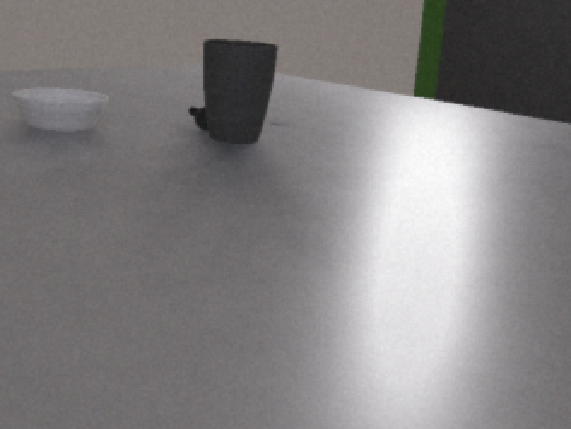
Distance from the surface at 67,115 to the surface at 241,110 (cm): 16.4 centimetres
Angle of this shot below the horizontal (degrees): 15 deg
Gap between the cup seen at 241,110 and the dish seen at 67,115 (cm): 9.5 centimetres
